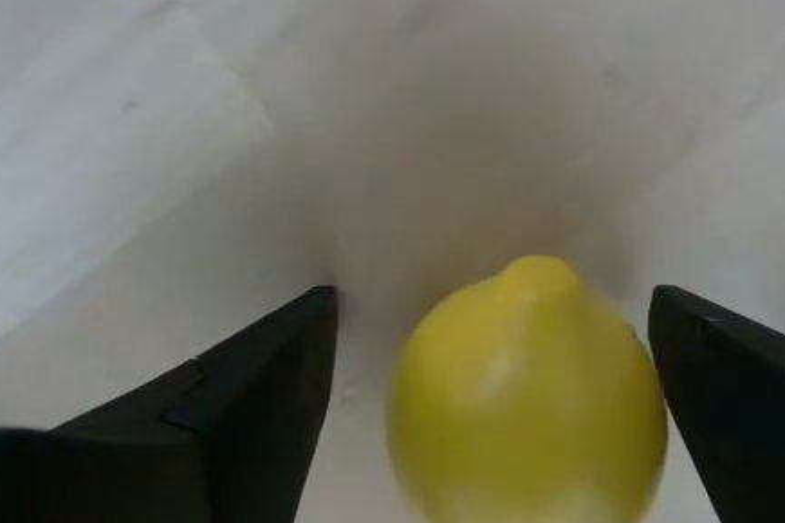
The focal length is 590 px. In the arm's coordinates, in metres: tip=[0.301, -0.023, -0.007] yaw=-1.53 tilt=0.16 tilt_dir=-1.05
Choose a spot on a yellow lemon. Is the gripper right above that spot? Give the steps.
Yellow lemon: pixel (529, 394)
Spot straight below the gripper: (479, 310)
Gap right in the picture ≈ 0.003 m
Gap up in the picture ≈ -0.003 m
Picture right, in the arm's axes = (cos(yaw), sin(yaw)) = (cos(-1.53), sin(-1.53)) = (0.041, -0.999)
Picture up, in the arm's axes = (-sin(yaw), cos(yaw)) = (0.999, 0.041)
Move = gap right × picture right + gap up × picture up = 0.003 × (0.041, -0.999) + (-0.003) × (0.999, 0.041) = (-0.003, -0.003) m
Goal = tip + move = (0.301, -0.023) + (-0.003, -0.003) = (0.298, -0.026) m
Length of the move = √((-0.003)² + (-0.003)²) = 0.004 m
Lined up (within 0.02 m)? 0.004 < 0.02, so yes
